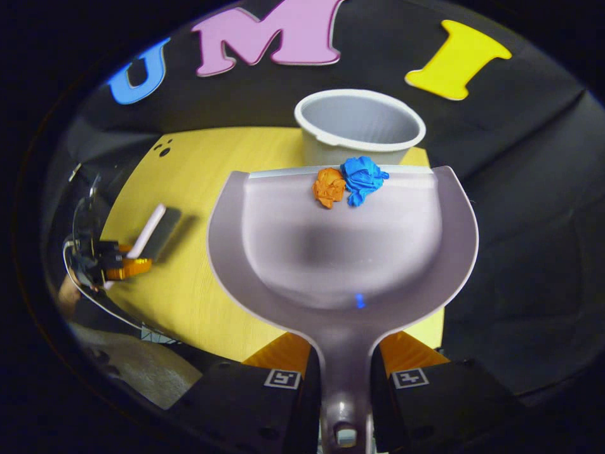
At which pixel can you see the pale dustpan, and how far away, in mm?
(343,253), 171 mm

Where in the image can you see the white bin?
(360, 122)

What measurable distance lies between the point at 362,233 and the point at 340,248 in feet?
0.080

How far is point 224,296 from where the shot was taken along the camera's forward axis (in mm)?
329

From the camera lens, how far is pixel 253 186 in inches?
8.05

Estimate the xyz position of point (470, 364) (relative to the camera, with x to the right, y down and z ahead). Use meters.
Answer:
(0.071, 0.073, 0.047)

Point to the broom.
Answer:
[148,230]

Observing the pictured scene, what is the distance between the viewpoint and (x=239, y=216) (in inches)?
7.61

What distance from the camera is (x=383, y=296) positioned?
148 mm

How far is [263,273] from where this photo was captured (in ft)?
0.571

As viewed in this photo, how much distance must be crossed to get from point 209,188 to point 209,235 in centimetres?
33.2

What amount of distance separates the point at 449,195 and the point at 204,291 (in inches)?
16.08

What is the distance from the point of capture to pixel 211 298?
0.328m

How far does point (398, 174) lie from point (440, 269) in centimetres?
10.4

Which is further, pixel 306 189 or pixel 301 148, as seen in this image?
pixel 301 148

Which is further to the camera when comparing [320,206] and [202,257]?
[202,257]

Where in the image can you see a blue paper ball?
[363,179]

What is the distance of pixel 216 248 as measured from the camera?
0.156 meters

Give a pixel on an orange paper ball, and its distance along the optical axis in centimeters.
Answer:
[328,187], 17.6 centimeters

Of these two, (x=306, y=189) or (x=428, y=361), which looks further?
(x=306, y=189)

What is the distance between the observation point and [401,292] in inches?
5.62

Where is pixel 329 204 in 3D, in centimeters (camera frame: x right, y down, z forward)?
(2.3, -2.2, 17.7)
